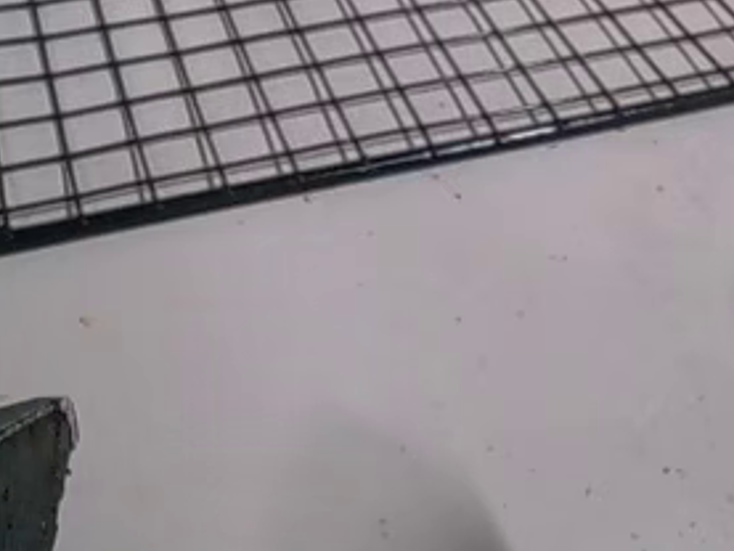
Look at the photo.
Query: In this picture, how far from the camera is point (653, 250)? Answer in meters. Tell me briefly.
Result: Point (653, 250) sits 0.178 meters from the camera.
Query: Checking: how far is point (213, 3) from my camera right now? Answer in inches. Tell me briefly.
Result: The z-distance from the camera to point (213, 3) is 8.6 inches.
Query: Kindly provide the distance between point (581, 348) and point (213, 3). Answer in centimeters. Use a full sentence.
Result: Measured point to point, point (581, 348) and point (213, 3) are 10.9 centimeters apart.
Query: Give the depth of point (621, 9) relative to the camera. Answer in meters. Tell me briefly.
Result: The distance between the lens and point (621, 9) is 0.222 meters.
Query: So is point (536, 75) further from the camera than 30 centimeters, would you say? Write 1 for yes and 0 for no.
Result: 0
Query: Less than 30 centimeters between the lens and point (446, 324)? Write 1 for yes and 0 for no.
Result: 1
